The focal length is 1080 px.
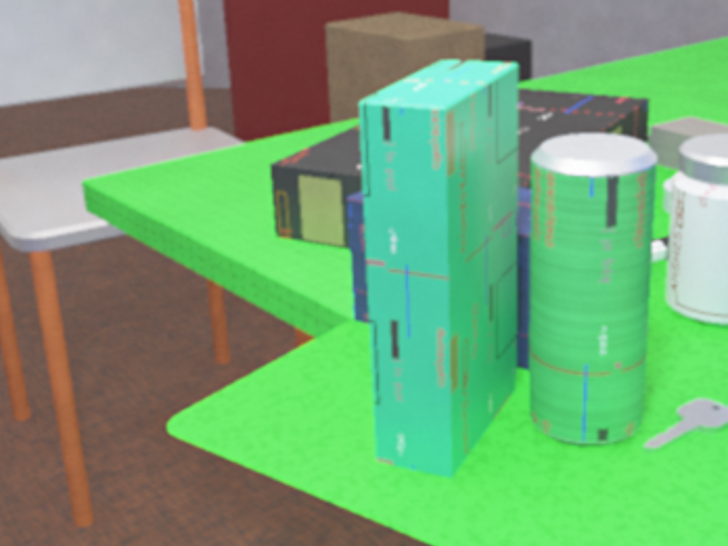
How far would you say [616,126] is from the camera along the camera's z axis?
2.669ft

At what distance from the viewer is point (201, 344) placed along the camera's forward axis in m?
2.18

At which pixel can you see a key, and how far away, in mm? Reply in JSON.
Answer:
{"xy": [693, 421], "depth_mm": 498}

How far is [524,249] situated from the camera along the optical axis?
0.54 metres

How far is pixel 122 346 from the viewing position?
2188 mm

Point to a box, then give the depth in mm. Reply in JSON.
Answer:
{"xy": [440, 258], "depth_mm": 434}

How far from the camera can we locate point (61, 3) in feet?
5.74

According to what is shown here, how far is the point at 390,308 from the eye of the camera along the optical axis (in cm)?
45.3

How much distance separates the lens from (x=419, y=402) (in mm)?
464

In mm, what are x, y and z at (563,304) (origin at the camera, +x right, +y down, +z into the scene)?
(86, 13, 464)

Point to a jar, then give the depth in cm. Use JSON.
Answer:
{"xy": [712, 229], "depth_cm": 57.4}

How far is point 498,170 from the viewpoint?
1.559 feet
